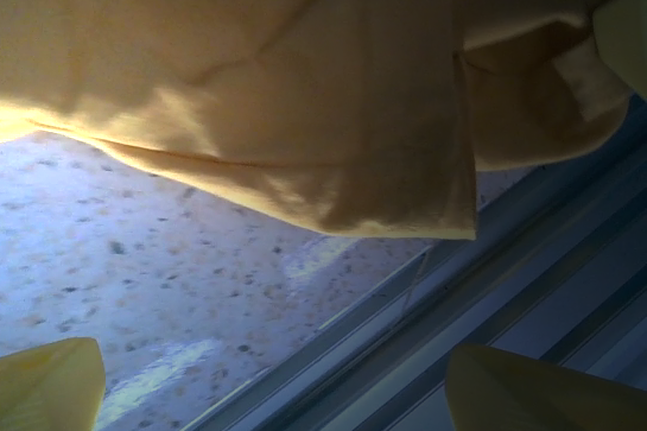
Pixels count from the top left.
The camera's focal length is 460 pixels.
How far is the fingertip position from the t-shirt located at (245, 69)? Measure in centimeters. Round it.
9 centimeters

